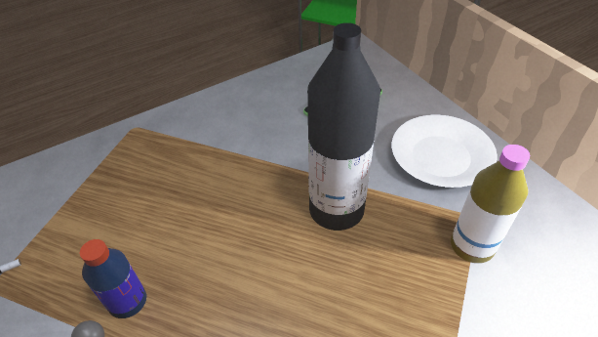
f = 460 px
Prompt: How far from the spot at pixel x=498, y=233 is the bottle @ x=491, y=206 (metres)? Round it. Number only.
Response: 0.06

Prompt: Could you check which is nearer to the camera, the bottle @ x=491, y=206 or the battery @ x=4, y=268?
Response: bottle

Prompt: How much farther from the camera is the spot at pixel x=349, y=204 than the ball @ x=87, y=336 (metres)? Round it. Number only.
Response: 0.10

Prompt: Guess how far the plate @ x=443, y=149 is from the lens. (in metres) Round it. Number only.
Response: 0.81

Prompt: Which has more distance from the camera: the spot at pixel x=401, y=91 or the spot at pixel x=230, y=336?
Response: spot at pixel x=401, y=91

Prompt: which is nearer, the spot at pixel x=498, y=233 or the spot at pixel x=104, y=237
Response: spot at pixel x=498, y=233

